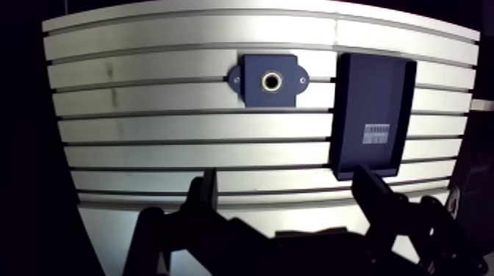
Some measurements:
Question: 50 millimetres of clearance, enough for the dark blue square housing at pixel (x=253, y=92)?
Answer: nope

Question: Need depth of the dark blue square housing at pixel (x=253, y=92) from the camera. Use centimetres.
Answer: 39.3 centimetres

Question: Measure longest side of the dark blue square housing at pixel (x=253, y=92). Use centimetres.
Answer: 12.5 centimetres

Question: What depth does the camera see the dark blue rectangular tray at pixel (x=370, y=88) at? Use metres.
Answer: 0.411 metres

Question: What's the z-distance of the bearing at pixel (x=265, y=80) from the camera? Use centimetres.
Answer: 38.7 centimetres

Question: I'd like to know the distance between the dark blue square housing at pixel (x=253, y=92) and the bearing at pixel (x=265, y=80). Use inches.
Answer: 0.9 inches

